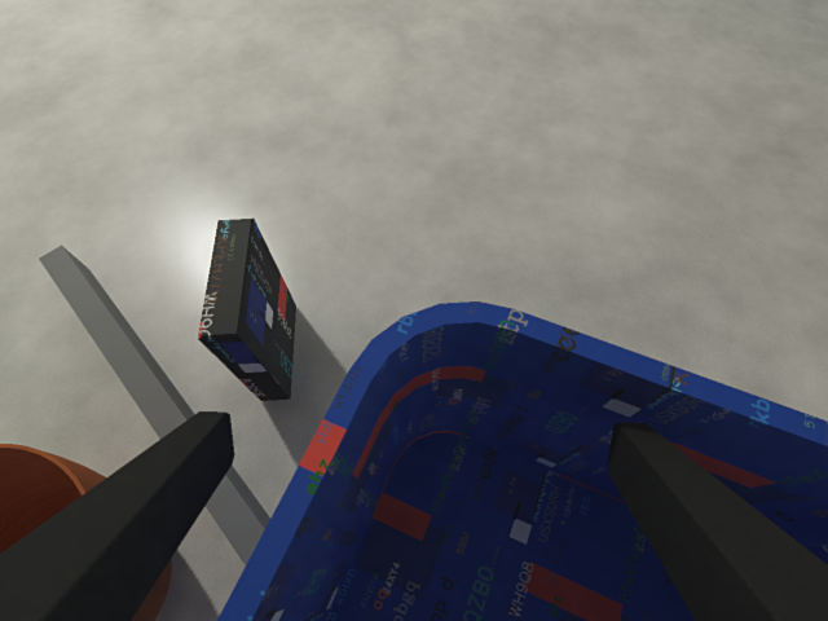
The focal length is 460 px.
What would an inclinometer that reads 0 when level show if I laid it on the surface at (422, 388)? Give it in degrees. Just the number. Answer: 90
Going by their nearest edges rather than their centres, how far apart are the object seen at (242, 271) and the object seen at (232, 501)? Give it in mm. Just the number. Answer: 27
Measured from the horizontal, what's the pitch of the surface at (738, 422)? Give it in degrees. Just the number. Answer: 90
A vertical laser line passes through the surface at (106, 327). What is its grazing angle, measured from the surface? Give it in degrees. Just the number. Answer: 90
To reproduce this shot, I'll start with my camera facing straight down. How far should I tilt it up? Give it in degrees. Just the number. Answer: 28
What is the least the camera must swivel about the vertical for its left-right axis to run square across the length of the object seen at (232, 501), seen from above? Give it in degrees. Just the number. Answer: 43
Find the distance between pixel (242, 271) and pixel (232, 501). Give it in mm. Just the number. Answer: 92
